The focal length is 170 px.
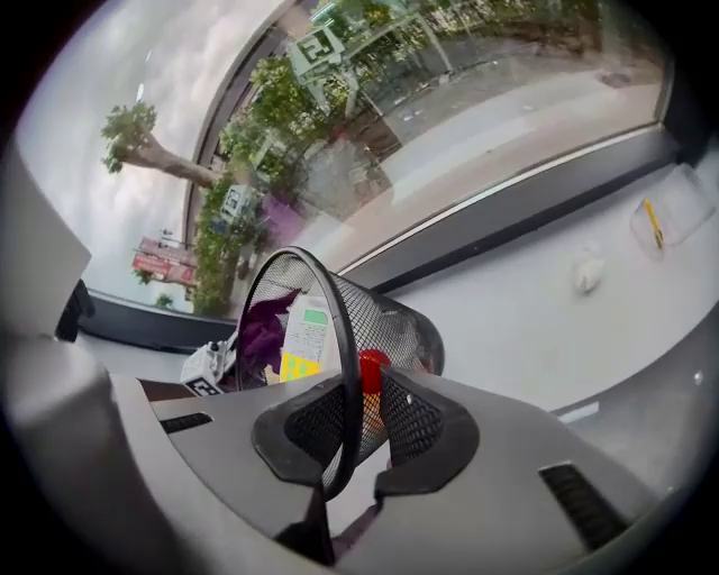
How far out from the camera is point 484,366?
216mm

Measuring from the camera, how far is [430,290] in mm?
302

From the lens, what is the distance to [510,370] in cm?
19.1

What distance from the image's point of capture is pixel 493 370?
0.679 ft

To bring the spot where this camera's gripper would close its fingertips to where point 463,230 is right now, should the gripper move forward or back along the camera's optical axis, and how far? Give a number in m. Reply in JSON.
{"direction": "forward", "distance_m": 0.129}

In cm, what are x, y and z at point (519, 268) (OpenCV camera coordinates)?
(24.3, -2.8, 20.8)

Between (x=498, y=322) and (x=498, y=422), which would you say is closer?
(x=498, y=422)

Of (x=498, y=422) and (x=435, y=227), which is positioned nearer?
(x=498, y=422)

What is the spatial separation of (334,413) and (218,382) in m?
0.291

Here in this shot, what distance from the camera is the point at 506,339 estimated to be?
0.669ft

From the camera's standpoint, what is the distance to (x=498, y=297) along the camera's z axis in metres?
0.224

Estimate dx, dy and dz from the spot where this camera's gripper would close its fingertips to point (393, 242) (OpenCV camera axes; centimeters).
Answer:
(6.6, -14.1, 21.3)

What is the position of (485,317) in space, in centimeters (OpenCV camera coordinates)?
(19.2, 4.7, 23.1)

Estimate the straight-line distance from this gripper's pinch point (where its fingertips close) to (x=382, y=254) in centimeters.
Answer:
26.1

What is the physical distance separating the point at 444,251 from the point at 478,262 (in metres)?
0.068

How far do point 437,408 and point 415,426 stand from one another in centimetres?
2.2

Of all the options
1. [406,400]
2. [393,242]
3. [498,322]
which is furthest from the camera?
[393,242]

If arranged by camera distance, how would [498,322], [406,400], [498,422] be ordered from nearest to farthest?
[498,422], [406,400], [498,322]

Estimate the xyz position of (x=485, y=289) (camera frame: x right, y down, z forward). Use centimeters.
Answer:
(19.7, 0.3, 23.9)

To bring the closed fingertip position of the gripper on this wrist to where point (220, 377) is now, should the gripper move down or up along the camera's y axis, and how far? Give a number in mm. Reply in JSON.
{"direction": "down", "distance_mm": 107}

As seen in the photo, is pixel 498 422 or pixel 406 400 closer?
pixel 498 422

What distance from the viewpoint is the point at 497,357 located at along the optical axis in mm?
208

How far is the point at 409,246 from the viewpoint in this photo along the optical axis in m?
0.295

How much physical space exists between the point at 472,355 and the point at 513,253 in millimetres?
178

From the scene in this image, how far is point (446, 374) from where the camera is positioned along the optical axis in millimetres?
247

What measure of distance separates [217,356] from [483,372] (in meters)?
0.464

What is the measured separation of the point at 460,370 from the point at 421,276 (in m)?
0.177
